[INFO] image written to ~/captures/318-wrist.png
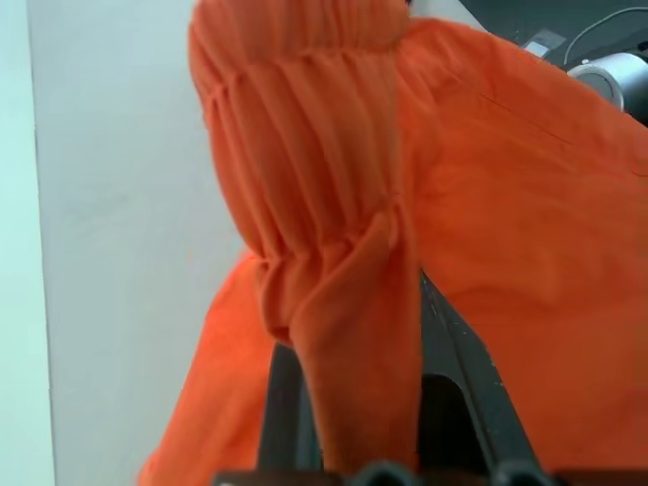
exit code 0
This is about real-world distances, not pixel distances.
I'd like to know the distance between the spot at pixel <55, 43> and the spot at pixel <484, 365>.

22 in

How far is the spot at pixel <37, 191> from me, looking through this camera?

14 in

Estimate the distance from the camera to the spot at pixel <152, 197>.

12 in

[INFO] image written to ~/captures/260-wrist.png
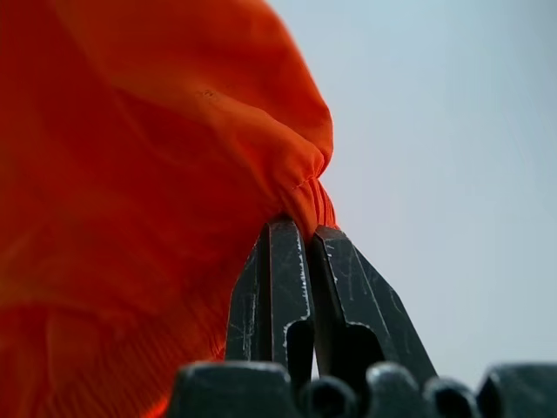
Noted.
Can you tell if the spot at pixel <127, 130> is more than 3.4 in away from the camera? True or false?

true

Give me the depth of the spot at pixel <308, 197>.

3 in

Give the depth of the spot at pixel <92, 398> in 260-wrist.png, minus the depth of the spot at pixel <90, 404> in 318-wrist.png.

-6 in

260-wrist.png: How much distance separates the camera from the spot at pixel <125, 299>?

5 in

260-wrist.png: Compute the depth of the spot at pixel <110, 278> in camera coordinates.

5 in

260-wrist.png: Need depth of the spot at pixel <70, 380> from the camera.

4 in

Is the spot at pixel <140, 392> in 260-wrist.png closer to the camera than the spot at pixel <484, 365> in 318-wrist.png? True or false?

false

